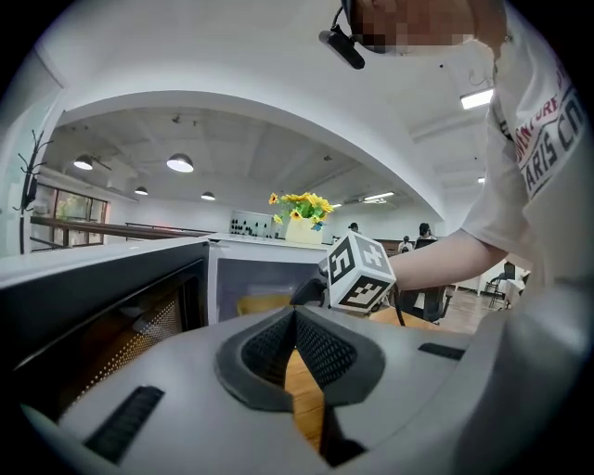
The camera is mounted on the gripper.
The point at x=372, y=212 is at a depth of 5354 millimeters.
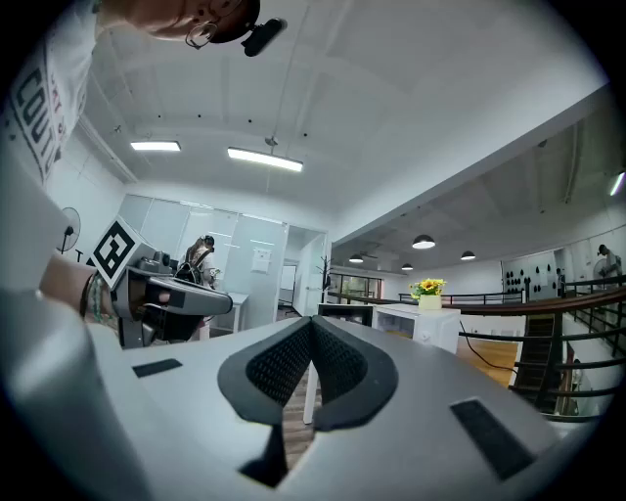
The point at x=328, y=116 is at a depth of 1983 millimeters.
